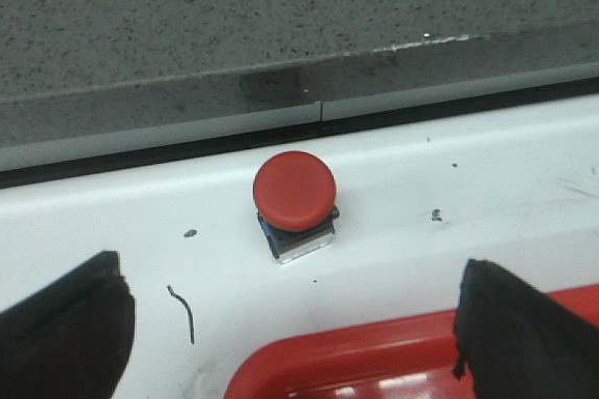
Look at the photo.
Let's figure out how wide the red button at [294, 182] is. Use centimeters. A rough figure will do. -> That'd be about 4 centimetres.
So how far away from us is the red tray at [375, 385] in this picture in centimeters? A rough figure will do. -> I'd say 26 centimetres.
